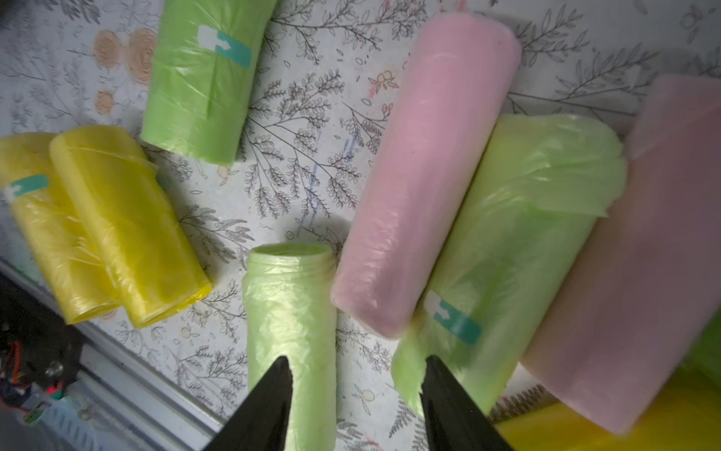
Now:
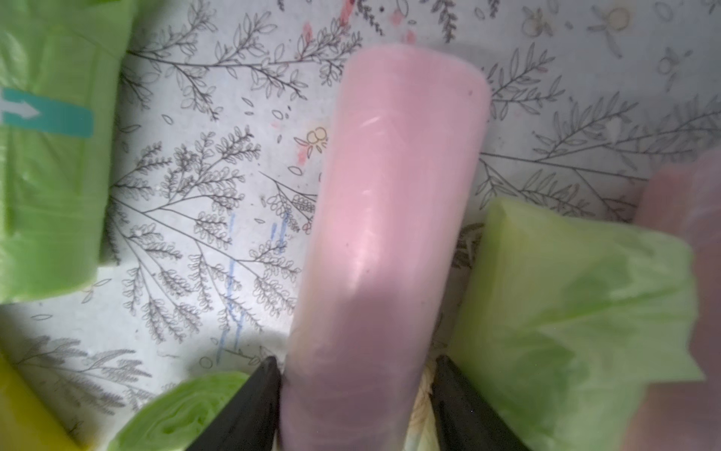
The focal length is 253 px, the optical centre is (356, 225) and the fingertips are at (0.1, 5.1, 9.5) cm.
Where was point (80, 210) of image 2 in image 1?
[236, 113]
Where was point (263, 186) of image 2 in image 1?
[343, 112]
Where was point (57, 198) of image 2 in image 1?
[229, 101]
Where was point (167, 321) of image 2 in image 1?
[269, 203]
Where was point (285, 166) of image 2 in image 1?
[359, 98]
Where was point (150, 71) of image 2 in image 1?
[280, 32]
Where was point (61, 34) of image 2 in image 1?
[247, 1]
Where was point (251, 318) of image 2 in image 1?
[323, 207]
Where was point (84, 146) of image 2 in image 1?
[244, 73]
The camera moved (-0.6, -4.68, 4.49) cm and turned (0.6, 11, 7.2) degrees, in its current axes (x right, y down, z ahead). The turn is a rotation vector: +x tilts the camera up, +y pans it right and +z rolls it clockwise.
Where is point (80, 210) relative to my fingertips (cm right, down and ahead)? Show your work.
Same point in image 1: (236, 113)
Lens distortion: small, but non-square pixels can throw off triangulation
Depth ≈ 9.7 cm
Right of the camera = (x − centre x) × depth ÷ focal length = (80 − 356) × 9.7 ÷ 253 = -10.6 cm
Down from the camera = (y − centre y) × depth ÷ focal length = (210 − 225) × 9.7 ÷ 253 = -0.6 cm
Offset = (right, down, depth) − fingertips = (-10.6, -0.6, 9.7) − (0.1, 5.1, 9.5) = (-10.7, -5.7, 0.2) cm
If I closed now, would that point be between the fingertips? no
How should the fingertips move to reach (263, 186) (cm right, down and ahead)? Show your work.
Same point in image 1: (343, 112)
Lens distortion: small, but non-square pixels can throw off triangulation
Depth ≈ 11.5 cm
Right of the camera ≈ -4.2 cm
Down from the camera ≈ -1.6 cm
Offset = (right, down, depth) − fingertips = (-4.2, -1.6, 11.5) − (0.1, 5.1, 9.5) = (-4.3, -6.7, 2.0) cm
If I closed now, would that point be between the fingertips? no
